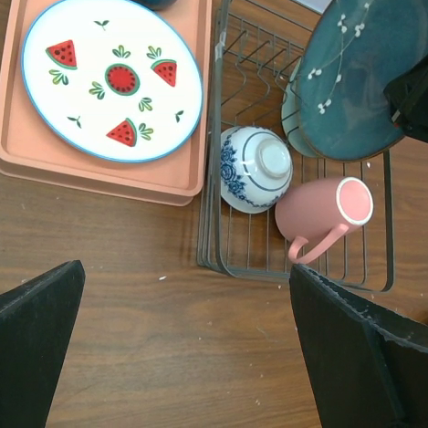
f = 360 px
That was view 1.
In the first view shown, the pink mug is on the right.
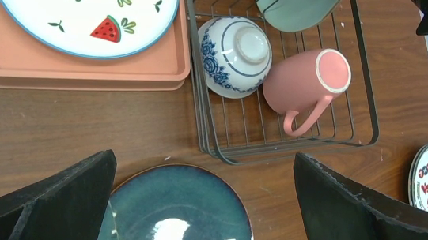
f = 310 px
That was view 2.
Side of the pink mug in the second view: right.
